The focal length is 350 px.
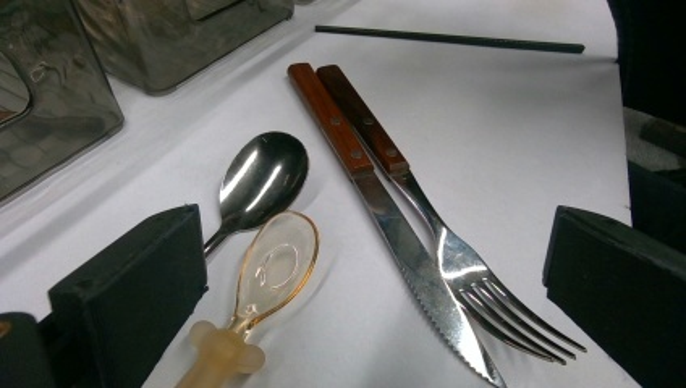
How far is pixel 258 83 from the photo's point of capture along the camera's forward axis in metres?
0.228

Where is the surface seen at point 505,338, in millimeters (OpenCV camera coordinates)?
(61, 55, 132)

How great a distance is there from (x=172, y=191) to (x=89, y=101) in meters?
0.058

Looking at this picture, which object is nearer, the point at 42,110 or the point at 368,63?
the point at 42,110

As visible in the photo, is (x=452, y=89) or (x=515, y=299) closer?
(x=515, y=299)

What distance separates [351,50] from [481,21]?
15.0 cm

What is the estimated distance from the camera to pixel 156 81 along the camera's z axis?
202 mm

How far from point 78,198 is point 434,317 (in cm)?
16.4

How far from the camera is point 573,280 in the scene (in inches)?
2.88

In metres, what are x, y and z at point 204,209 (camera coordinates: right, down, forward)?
(-0.064, 0.007, 0.162)

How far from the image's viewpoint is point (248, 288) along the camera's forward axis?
0.140 metres

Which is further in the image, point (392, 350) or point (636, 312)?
point (392, 350)

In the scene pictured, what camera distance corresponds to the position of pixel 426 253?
15.5cm

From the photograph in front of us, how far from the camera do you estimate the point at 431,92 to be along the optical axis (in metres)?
0.244

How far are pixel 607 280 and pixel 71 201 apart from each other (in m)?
0.195

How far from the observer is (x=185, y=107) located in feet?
0.672

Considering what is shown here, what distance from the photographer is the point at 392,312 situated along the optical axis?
140 millimetres

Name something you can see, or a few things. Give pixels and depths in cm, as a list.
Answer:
- fork (465,280): 14.9 cm
